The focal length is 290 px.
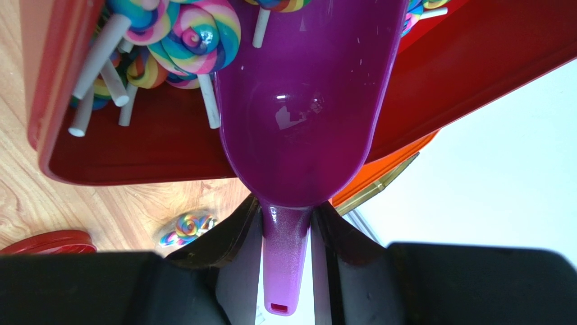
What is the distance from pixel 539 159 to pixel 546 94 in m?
0.11

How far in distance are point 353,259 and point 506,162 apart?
59.1 centimetres

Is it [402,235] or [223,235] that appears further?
[402,235]

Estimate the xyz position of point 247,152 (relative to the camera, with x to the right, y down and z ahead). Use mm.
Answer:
(-14, -3, 109)

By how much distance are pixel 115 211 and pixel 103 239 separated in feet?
0.16

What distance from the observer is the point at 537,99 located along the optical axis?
0.45 meters

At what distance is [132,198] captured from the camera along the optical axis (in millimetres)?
227

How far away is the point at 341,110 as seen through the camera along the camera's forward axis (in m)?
0.11

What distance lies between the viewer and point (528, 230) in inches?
20.80

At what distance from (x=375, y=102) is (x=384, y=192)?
0.74m

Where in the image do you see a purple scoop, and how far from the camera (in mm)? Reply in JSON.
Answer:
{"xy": [304, 101], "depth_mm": 112}

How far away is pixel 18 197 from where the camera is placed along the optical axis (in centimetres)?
16.3

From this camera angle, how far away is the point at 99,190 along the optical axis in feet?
0.65

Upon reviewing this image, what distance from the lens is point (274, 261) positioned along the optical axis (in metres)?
0.12

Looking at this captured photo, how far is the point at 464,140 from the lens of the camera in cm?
56.6

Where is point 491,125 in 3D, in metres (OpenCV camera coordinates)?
(0.369, -0.065, 0.514)

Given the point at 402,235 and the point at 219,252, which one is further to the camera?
the point at 402,235

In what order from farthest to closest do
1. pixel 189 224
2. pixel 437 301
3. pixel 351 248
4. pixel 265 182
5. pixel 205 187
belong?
1. pixel 189 224
2. pixel 205 187
3. pixel 265 182
4. pixel 351 248
5. pixel 437 301
